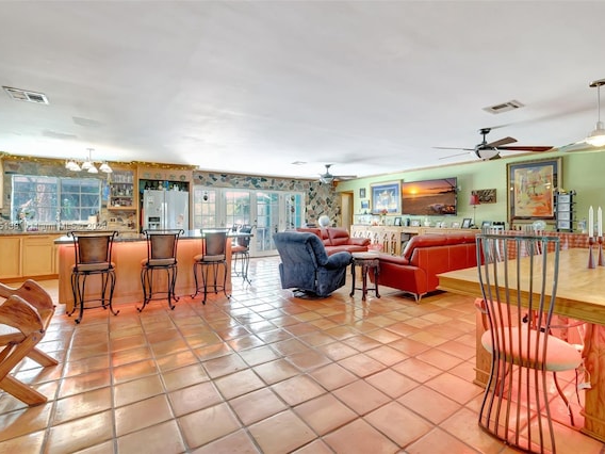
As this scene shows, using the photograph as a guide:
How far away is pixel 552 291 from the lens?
146 cm

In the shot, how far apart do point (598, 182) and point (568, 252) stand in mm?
3275

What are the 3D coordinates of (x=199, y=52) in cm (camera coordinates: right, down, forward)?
(-80, -137, 244)

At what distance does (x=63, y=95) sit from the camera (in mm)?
3266

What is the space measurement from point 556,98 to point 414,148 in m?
2.64

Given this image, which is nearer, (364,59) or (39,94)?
(364,59)

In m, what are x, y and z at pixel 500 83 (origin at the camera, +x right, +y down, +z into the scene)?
(1.91, -1.39, 2.93)

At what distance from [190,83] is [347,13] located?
175 centimetres

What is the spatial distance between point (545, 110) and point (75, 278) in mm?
6100

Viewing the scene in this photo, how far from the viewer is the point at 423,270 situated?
4385 mm

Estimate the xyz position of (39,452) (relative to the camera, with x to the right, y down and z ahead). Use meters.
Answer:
(-1.37, 1.18, 1.65)

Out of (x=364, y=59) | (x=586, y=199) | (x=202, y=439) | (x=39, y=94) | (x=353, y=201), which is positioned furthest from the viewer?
(x=353, y=201)

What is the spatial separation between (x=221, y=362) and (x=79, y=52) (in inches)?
107

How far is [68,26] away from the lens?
2126 mm

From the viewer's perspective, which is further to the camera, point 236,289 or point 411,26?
point 236,289

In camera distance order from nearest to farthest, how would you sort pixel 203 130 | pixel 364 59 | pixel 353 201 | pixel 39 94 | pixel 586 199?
pixel 364 59 < pixel 39 94 < pixel 203 130 < pixel 586 199 < pixel 353 201

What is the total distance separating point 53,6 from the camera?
193 centimetres

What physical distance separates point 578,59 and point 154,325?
4.74m

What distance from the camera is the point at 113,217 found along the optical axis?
721 centimetres

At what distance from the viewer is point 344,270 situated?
469 cm

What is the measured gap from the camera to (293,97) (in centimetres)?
334

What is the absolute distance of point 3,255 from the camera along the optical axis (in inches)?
226

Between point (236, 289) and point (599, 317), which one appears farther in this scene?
point (236, 289)
